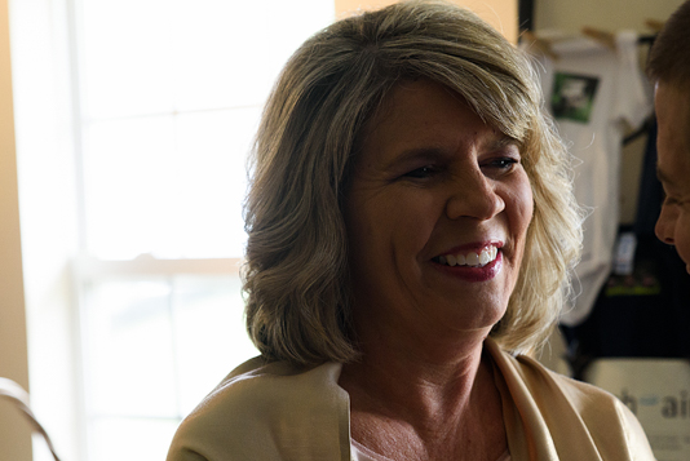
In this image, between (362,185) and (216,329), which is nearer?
(362,185)

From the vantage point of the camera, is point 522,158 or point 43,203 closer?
point 522,158

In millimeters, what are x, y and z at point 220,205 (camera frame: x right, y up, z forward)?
(-433, 86, 3808)

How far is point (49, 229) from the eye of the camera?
4.07 m

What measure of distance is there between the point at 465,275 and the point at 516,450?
10.3 inches

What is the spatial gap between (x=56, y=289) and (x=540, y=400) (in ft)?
9.22

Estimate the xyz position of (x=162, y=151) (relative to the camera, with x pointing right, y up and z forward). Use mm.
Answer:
(-652, 283, 3920)

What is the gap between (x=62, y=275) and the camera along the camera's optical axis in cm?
412

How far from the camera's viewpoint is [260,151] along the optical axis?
169 cm

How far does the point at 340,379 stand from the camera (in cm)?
159

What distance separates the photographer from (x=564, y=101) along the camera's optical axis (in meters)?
2.51

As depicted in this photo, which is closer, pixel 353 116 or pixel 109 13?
pixel 353 116

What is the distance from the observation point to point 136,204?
13.1 feet

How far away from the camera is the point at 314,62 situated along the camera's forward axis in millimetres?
1610

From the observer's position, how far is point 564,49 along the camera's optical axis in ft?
8.20

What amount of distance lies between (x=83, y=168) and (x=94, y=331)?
2.01 feet

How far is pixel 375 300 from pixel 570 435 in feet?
1.13

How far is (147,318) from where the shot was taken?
398cm

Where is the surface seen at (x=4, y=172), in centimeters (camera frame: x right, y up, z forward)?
(-123, 21, 401)

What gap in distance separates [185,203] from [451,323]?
2460 millimetres

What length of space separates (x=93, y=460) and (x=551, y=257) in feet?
9.16
